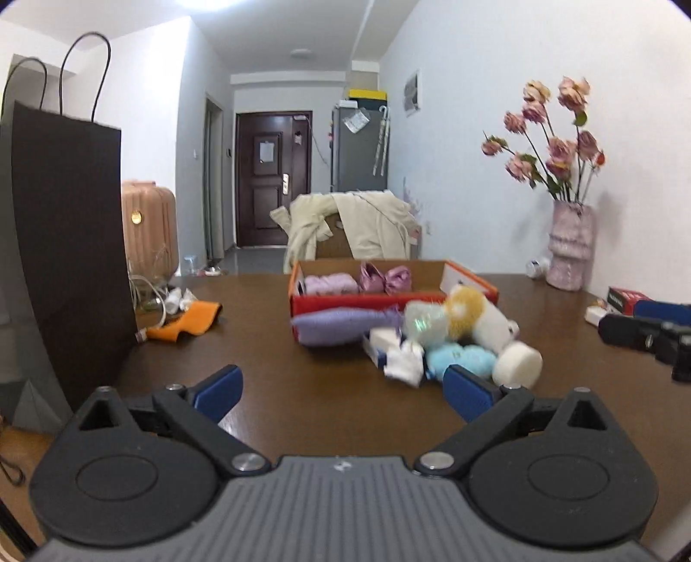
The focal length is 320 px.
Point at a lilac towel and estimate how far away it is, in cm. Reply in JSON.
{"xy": [334, 327], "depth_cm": 38.1}
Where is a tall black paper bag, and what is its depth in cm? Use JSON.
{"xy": [68, 334], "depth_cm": 22.5}
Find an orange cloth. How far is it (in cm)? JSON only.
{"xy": [195, 323], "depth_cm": 46.9}
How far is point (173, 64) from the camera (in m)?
2.018
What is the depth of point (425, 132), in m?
1.918
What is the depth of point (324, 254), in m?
1.264
